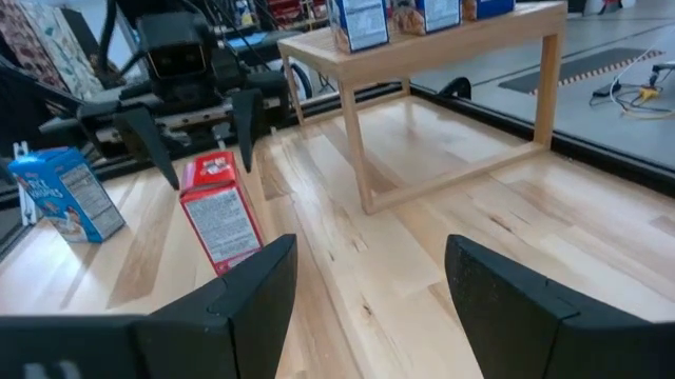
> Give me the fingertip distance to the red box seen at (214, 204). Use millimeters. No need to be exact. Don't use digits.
one hundred eighty-one millimetres
